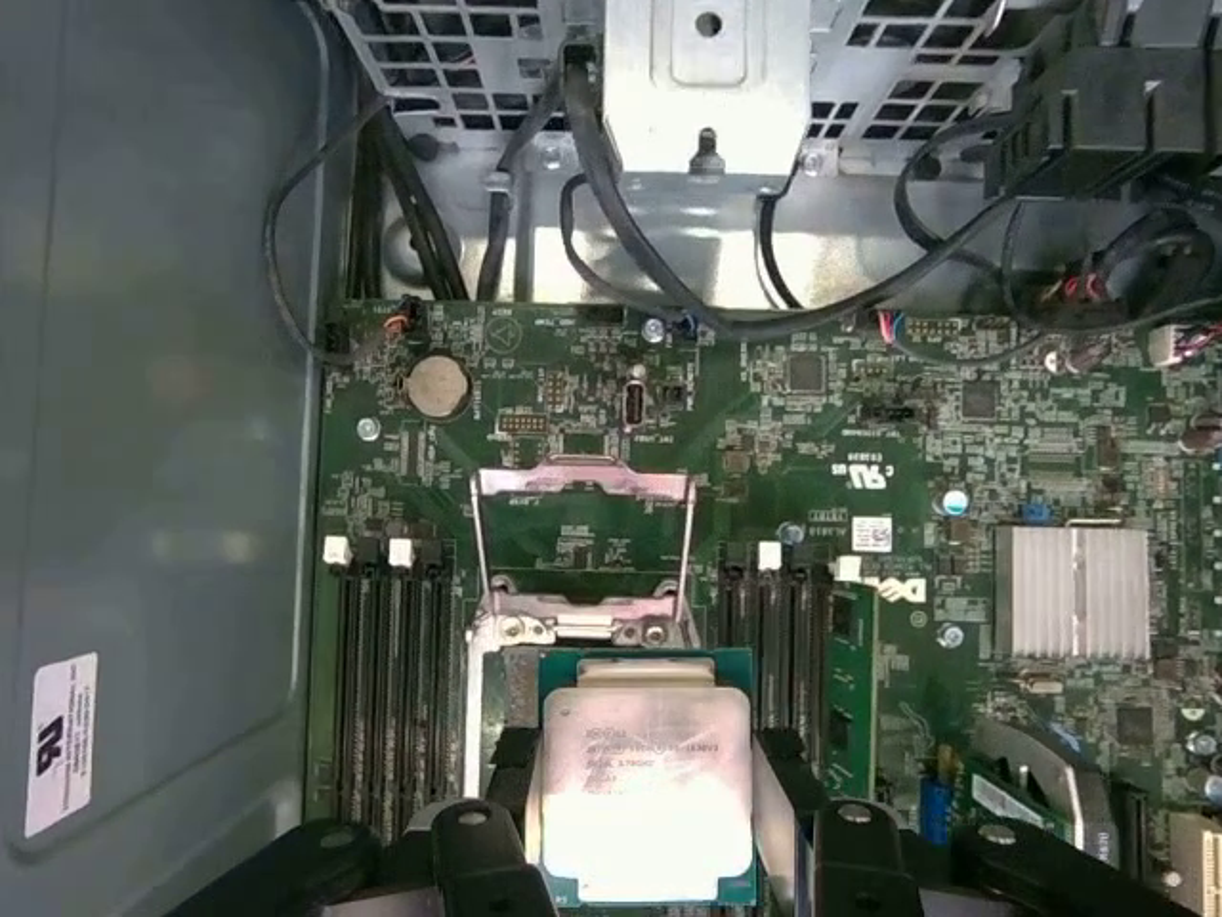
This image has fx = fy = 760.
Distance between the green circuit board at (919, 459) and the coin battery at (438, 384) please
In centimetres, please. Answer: 16.1 centimetres.
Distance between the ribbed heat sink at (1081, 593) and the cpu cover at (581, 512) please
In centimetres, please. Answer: 16.0 centimetres.
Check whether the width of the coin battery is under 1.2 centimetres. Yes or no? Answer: No.
